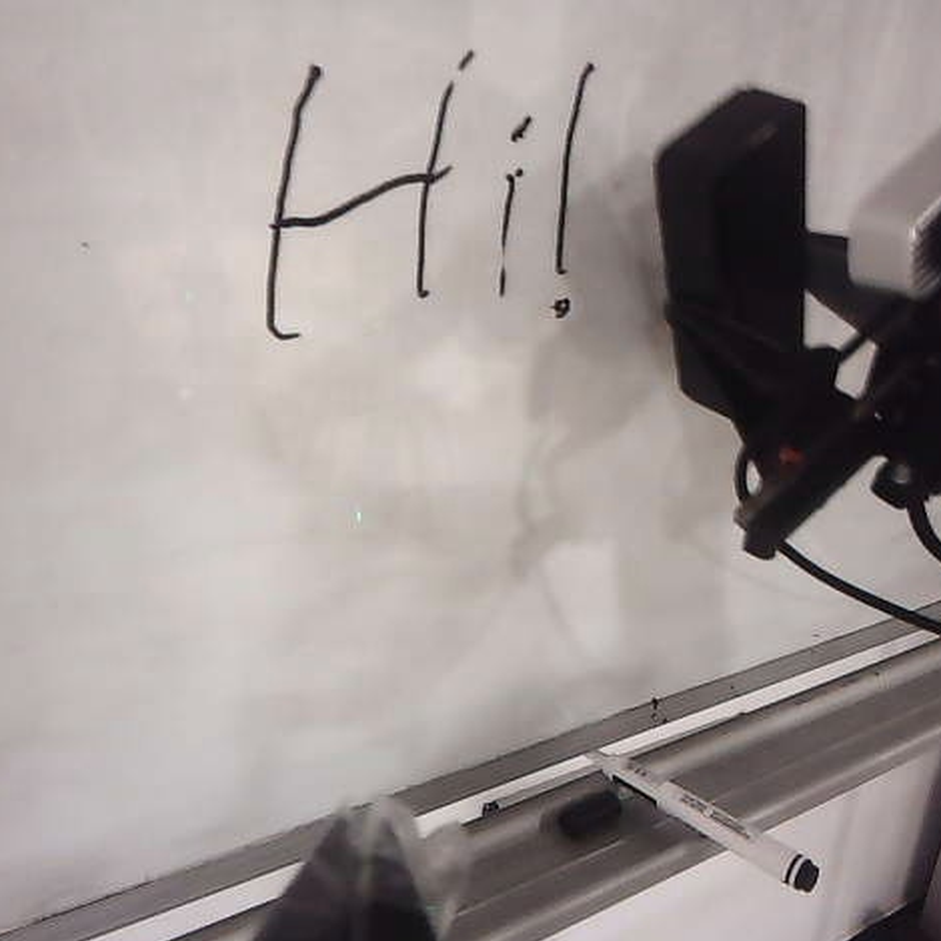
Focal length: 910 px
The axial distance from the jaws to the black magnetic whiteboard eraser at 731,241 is 24.3 centimetres.
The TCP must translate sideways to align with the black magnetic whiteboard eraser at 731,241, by 10.3 centimetres to the right.
